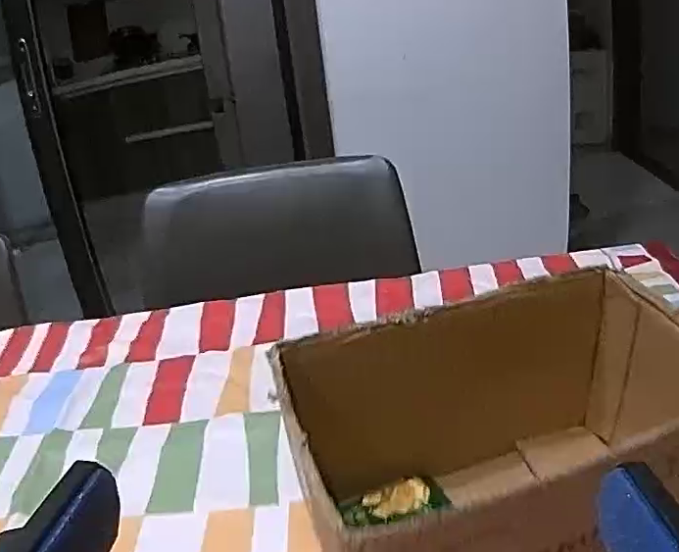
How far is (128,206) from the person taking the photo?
3339mm

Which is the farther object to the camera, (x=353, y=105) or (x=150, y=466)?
(x=353, y=105)

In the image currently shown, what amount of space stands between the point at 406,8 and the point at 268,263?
0.783 metres

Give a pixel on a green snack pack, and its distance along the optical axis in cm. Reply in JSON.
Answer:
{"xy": [396, 499], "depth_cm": 38.2}

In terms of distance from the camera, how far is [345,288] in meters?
0.703

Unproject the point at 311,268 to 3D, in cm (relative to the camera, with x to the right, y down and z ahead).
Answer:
(-3.8, -1.1, 81.1)

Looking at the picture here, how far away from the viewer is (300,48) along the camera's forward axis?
1.304m

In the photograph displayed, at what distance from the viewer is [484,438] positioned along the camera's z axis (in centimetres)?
41.3

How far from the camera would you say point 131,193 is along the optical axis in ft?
11.312

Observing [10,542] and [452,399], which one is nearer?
[10,542]

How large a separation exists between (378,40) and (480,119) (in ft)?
1.021

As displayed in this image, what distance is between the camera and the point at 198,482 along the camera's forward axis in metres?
0.452

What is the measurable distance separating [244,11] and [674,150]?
2.428 m

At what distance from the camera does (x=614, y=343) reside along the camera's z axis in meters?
0.384

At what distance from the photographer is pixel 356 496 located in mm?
403

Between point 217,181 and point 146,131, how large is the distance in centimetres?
274.3

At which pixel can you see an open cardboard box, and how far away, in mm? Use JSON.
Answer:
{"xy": [513, 416], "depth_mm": 411}

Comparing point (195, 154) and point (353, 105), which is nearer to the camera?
point (353, 105)

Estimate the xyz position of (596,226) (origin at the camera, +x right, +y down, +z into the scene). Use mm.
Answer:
(1105, -218, 2434)
